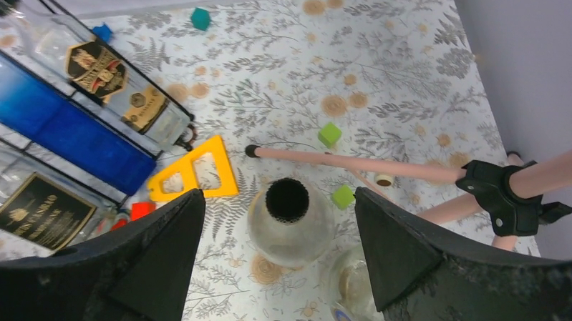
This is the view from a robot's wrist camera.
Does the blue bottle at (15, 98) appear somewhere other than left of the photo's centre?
no
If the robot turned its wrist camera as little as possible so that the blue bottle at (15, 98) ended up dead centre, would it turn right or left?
left
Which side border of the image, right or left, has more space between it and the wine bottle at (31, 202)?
right
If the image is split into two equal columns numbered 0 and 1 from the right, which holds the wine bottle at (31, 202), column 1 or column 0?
column 1
